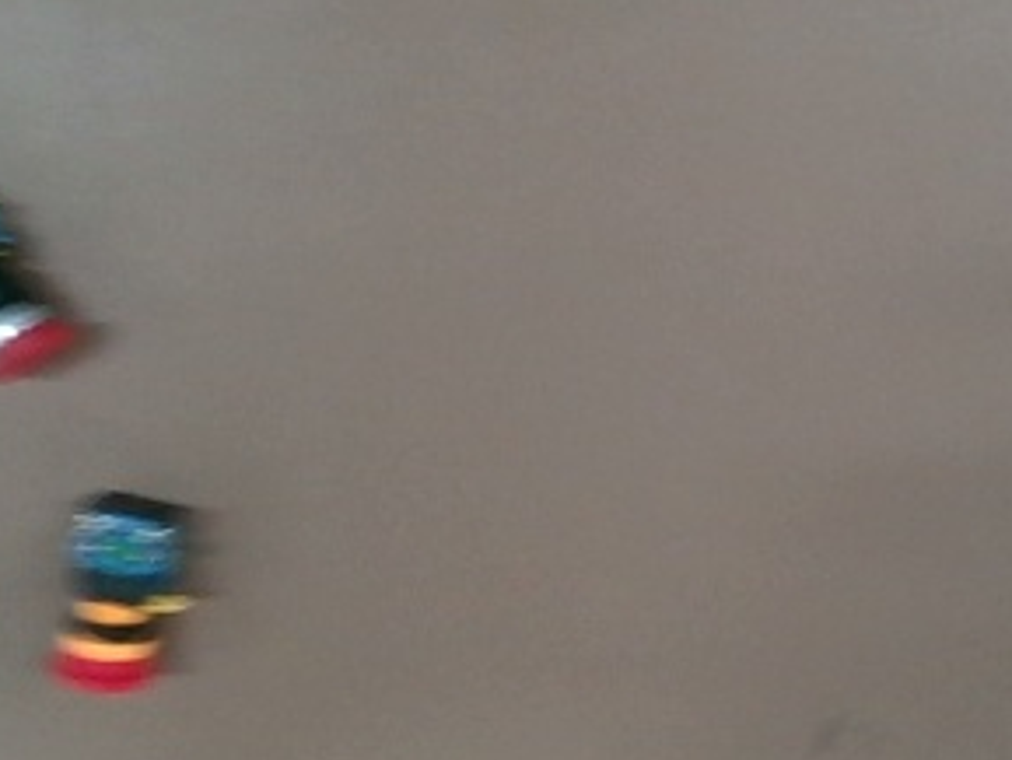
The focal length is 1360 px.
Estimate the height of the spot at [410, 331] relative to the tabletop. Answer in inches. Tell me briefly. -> It's 0.0in up.
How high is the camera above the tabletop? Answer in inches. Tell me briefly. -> It's 21.6in up.
